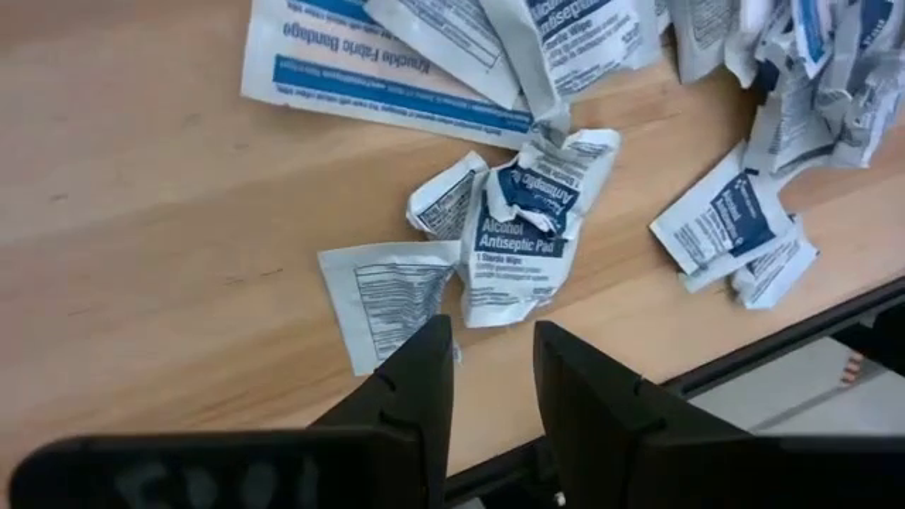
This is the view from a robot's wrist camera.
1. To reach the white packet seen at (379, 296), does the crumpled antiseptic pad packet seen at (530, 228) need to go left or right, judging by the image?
left
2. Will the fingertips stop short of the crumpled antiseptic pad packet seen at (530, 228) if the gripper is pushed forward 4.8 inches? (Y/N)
N
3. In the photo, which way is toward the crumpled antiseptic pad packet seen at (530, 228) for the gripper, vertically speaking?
up
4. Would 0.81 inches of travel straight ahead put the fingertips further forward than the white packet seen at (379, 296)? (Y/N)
N
